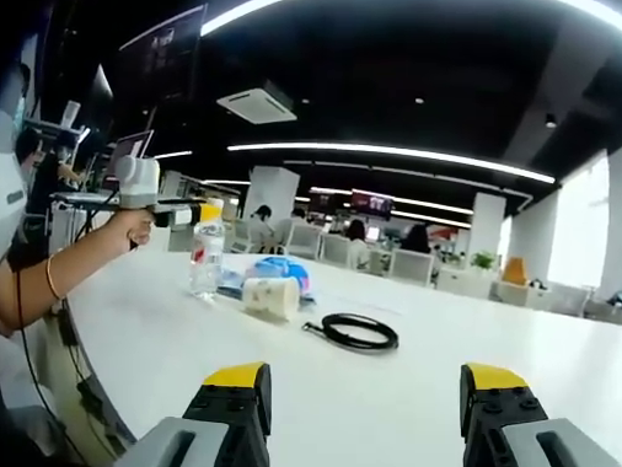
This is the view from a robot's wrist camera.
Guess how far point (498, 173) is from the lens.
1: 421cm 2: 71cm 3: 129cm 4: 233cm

1

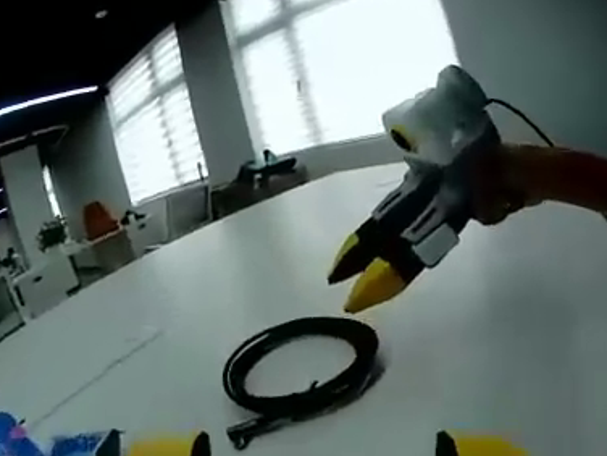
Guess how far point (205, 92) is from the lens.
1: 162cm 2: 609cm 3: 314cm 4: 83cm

3

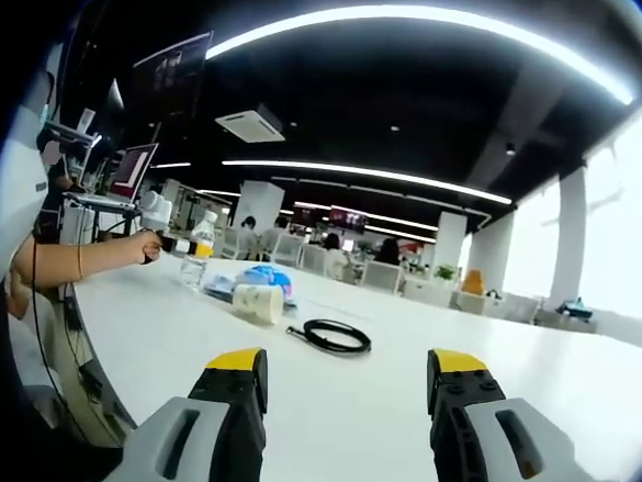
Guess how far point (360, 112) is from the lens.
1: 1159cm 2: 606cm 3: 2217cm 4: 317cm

4

